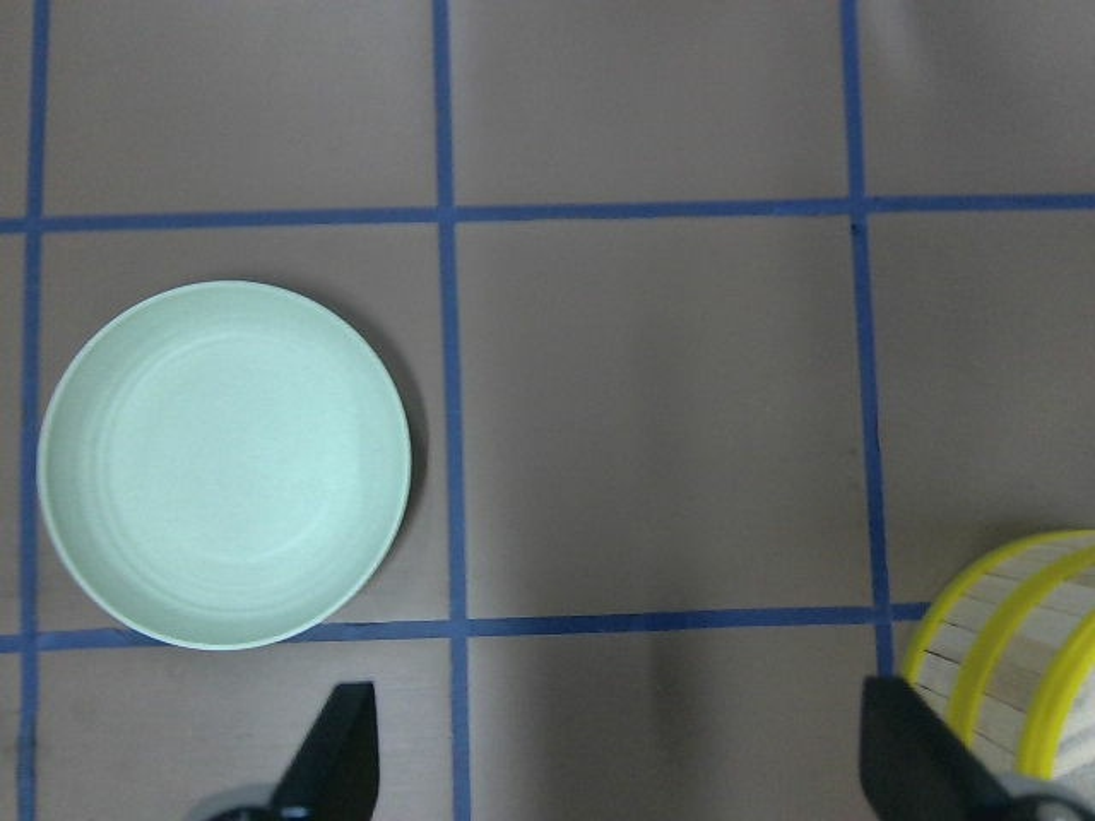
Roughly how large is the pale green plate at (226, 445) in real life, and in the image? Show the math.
True size ≈ 20.1 cm
Edges: (38, 465), (409, 465)
Size in pixels = 409 - 38 = 371 px
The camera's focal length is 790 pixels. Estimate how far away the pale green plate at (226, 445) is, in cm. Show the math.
Distance = focal length * true size / size in pixels = 790 * 20.1 / 371 = 42.8 cm
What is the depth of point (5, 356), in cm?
46.0
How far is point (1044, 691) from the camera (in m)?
0.335
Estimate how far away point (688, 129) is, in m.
0.478
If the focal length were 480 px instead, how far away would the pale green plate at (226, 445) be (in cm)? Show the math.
Distance = focal length * true size / size in pixels = 480 * 20.1 / 371 = 26.0 cm
